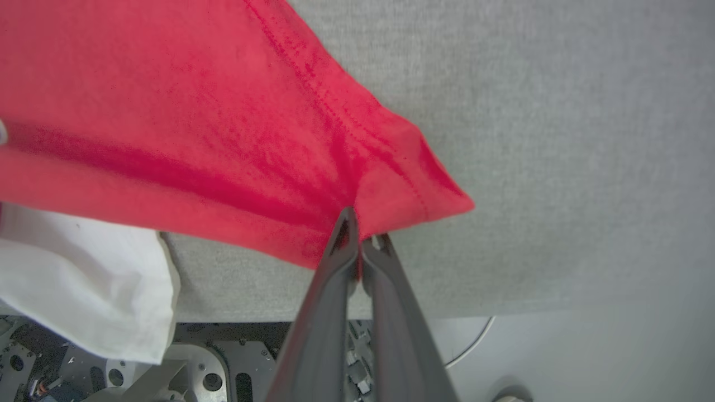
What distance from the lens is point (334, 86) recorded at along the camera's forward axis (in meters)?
0.12

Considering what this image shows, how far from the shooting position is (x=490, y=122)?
0.13 m

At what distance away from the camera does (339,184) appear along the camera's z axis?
0.13m

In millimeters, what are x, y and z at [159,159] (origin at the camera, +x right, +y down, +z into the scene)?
(-93, -18, 128)

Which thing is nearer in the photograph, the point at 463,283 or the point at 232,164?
the point at 232,164

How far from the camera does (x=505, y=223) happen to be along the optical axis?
0.471 feet

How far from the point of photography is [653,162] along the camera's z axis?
13.5 cm

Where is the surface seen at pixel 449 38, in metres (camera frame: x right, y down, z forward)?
(0.041, -0.070, 0.120)

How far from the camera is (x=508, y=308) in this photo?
0.16 m

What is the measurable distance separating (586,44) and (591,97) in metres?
0.02

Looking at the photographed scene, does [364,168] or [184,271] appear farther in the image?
[184,271]

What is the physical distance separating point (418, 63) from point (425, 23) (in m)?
0.02

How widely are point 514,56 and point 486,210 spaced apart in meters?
0.07

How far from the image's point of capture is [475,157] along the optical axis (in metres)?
0.14

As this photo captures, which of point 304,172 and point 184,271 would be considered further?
point 184,271

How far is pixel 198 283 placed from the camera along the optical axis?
0.16 m

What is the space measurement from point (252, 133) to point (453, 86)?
96 mm
